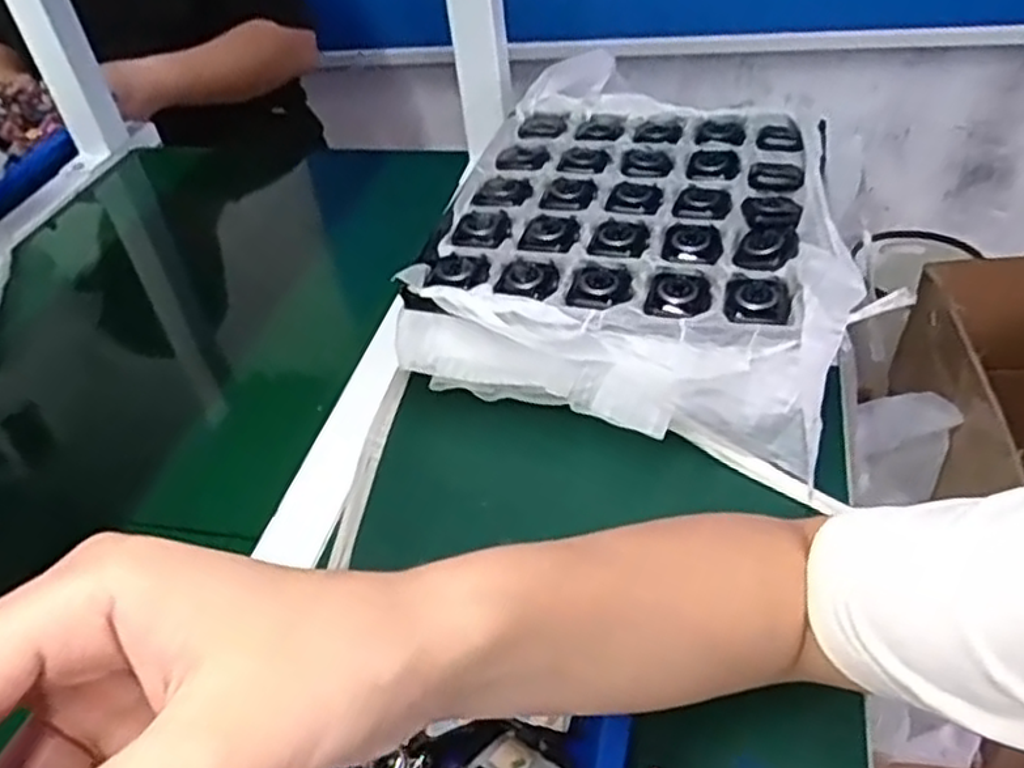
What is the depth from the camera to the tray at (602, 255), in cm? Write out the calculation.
Opposite edges: (399, 273), (822, 405)
Real size parallel to the image plane ≈ 31.3 cm
Apparent size = √((822 − 399)² + (405 − 273)²) = 443 px
Focal length ≈ 840 px
Depth = focal length × real size / apparent size = 840 × 31.3 / 443 = 59.3 cm
